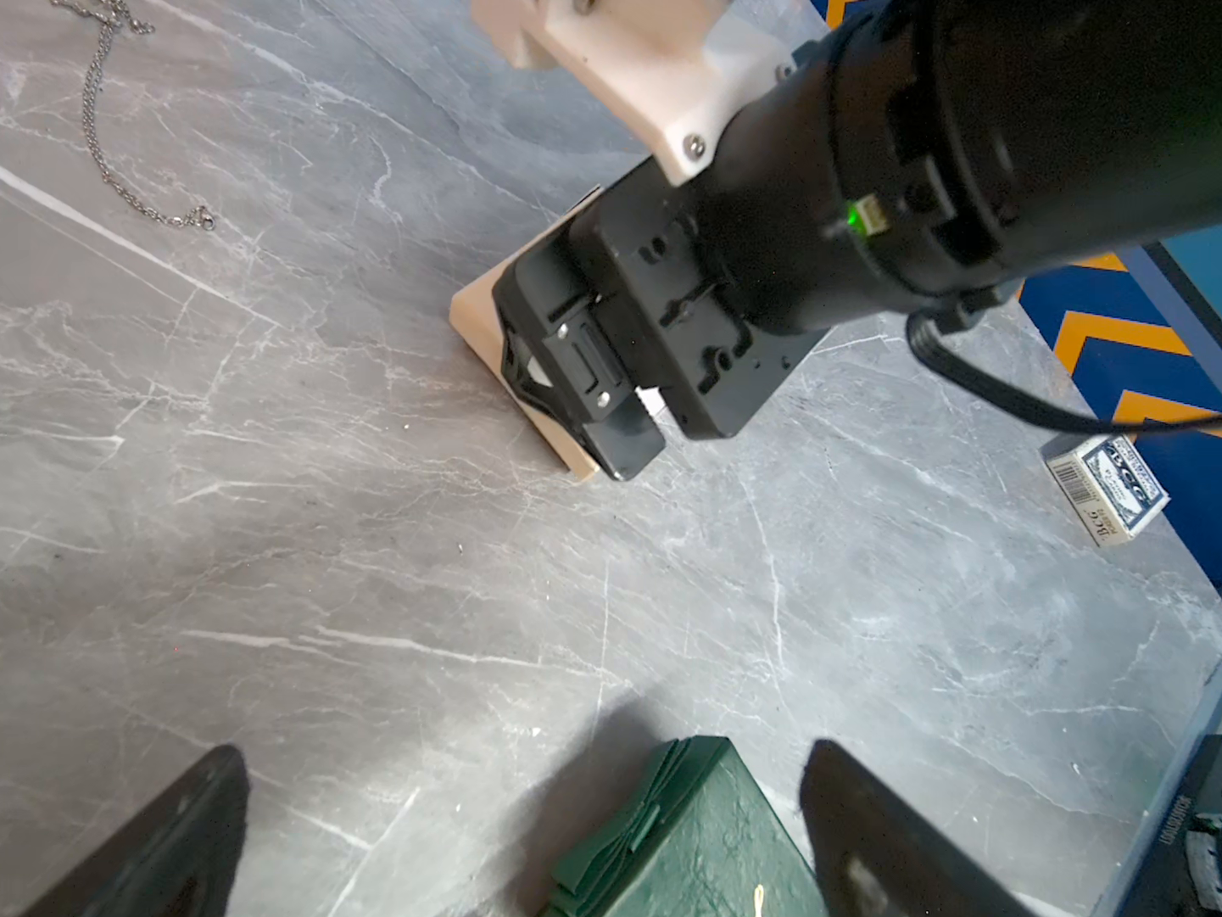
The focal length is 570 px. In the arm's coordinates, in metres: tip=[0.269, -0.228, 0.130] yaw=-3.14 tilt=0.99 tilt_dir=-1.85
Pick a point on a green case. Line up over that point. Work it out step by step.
Green case: pixel (661, 881)
Going straight down, the gripper lands at: (392, 764)
Offset right in the picture ≈ 0.078 m
Offset up in the picture ≈ -0.030 m
Picture right, in the arm's axes = (cos(yaw), sin(yaw)) = (cos(-3.14), sin(-3.14)) = (-1.000, -0.002)
Picture up, in the arm's axes = (-sin(yaw), cos(yaw)) = (0.002, -1.000)
Move = offset right × picture right + offset up × picture up = 0.078 × (-1.000, -0.002) + (-0.030) × (0.002, -1.000) = (-0.078, 0.030) m
Goal = tip + move = (0.269, -0.228) + (-0.078, 0.030) = (0.191, -0.198) m
Length of the move = √((-0.078)² + 0.030²) = 0.084 m
Lined up to begin with (within 0.02 m)? 0.084 ≥ 0.02, so no
